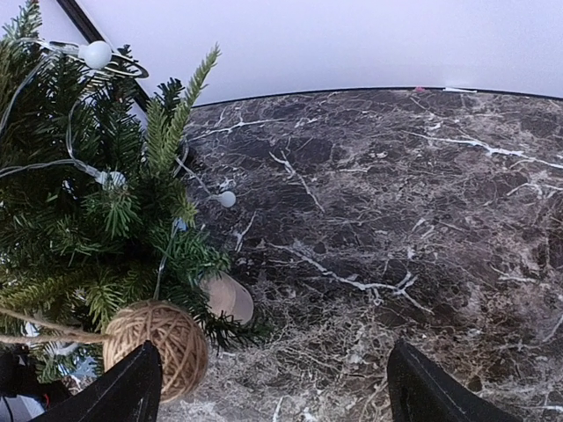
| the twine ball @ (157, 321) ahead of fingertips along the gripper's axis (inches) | 1.0 |
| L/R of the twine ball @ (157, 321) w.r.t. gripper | left |
